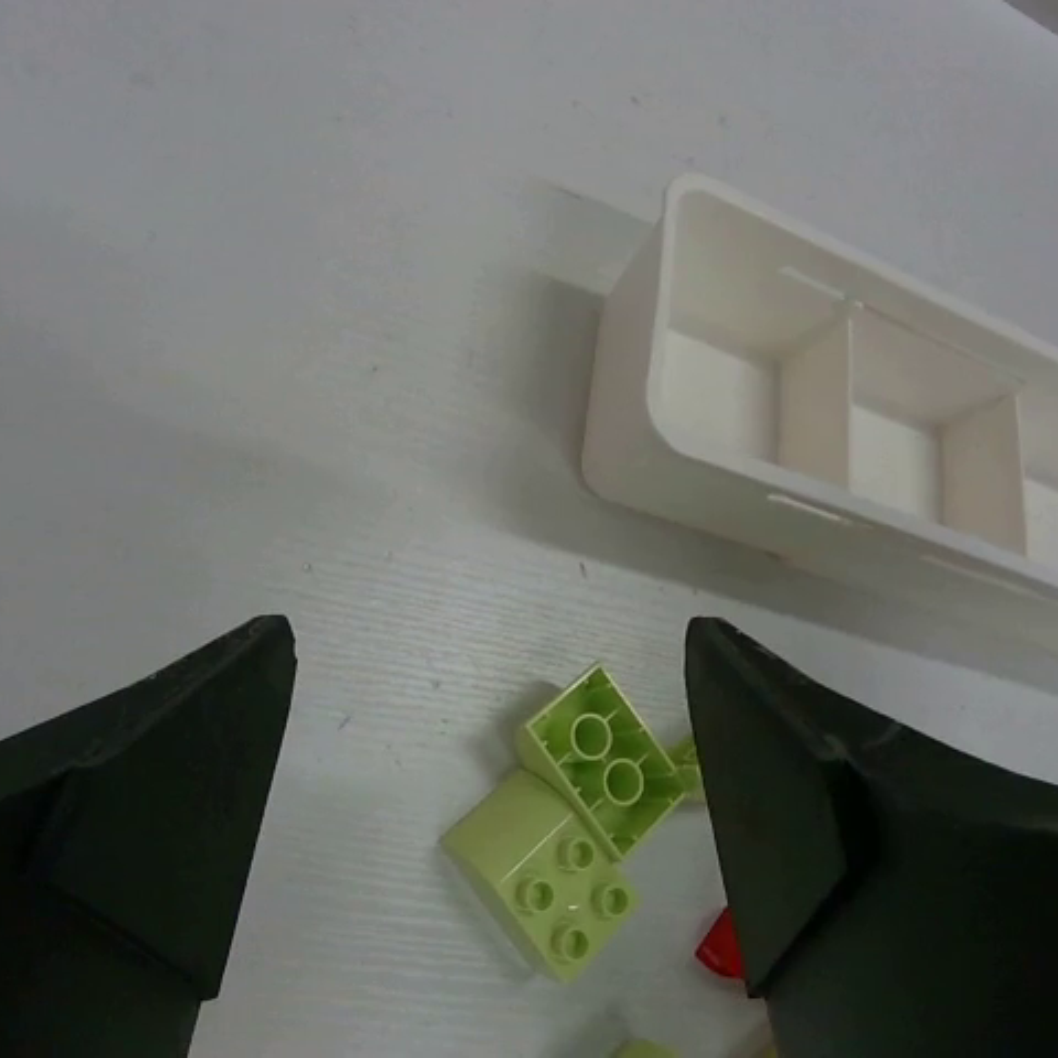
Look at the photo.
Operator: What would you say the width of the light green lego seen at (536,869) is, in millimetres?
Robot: 33 millimetres
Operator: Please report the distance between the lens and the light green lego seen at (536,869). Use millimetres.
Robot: 231 millimetres
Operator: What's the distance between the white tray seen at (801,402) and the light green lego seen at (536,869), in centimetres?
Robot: 19.4 centimetres
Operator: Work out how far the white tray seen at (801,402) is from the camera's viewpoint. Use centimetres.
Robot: 32.2 centimetres
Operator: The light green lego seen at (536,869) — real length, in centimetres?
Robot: 5.0 centimetres
